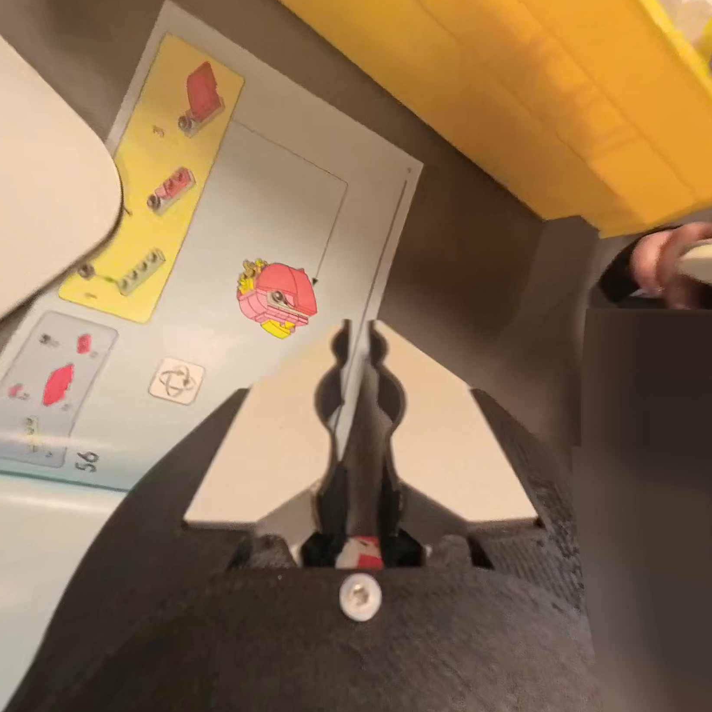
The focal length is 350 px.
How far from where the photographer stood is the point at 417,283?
0.184 m

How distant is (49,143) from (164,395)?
0.098 metres

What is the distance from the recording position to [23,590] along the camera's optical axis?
12.0 cm

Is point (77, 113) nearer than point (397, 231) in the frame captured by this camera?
Yes

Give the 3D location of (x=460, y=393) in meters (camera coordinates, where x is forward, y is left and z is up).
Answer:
(0.094, -0.028, -0.010)

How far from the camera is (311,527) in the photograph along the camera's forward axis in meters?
0.071

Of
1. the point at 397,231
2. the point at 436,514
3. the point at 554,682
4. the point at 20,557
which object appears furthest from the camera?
the point at 397,231

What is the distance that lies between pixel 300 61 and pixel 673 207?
0.179m

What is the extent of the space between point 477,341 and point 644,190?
0.098 metres

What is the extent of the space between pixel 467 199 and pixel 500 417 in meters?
0.150

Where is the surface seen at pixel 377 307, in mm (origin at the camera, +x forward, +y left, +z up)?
(176, -11, 24)

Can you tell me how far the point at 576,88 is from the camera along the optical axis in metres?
0.125

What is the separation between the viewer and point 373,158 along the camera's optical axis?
0.173 metres

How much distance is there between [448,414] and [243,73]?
166 millimetres

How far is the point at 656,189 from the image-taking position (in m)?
0.148

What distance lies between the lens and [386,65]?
15.9 centimetres

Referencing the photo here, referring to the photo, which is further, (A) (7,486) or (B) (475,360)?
(B) (475,360)

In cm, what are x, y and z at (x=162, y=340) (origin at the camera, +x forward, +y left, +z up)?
(14.1, 7.6, 0.6)

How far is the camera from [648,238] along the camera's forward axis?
193 mm

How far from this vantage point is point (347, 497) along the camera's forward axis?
0.174 metres

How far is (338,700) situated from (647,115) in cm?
18.1

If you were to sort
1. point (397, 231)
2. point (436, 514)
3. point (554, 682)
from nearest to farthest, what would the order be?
point (554, 682)
point (436, 514)
point (397, 231)

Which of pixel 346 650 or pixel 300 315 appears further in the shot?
pixel 300 315
